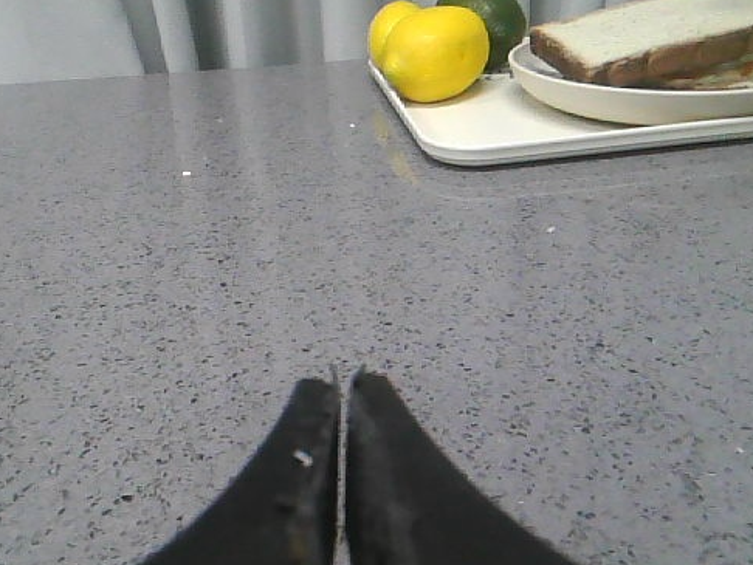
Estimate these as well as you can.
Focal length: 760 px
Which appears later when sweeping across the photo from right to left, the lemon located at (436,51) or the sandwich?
The lemon
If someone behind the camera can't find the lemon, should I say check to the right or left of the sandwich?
Left
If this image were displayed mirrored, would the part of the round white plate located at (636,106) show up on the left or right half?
Left
